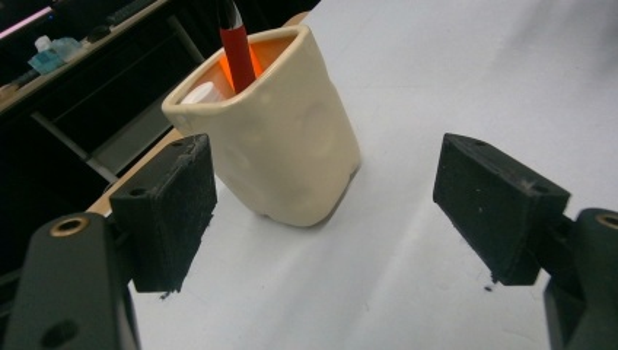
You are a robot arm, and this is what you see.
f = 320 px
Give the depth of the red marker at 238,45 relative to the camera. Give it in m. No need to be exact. about 0.14 meters
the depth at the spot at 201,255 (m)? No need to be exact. about 0.25 meters
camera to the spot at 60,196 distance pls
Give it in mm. about 1354 millimeters
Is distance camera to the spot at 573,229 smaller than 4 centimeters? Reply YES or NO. NO
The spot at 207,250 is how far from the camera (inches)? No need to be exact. about 10 inches
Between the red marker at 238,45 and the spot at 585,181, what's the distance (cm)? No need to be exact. about 19 centimeters
